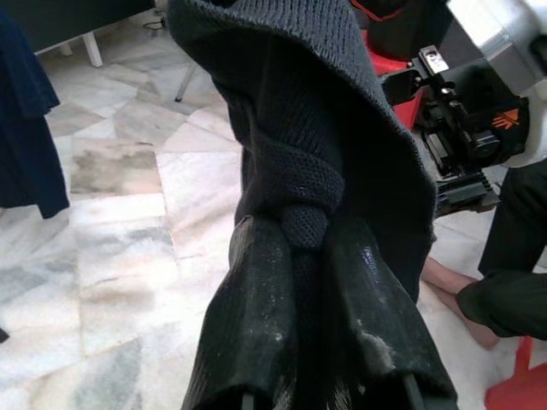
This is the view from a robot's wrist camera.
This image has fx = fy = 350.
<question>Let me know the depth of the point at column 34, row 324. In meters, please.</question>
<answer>around 0.878 meters</answer>
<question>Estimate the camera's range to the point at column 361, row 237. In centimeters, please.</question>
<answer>around 7.3 centimeters</answer>
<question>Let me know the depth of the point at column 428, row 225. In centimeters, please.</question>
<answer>around 10.1 centimeters</answer>
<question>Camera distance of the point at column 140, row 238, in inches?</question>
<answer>around 41.8 inches</answer>
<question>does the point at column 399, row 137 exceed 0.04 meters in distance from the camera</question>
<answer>yes</answer>
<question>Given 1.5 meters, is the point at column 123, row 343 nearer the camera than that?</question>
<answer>yes</answer>
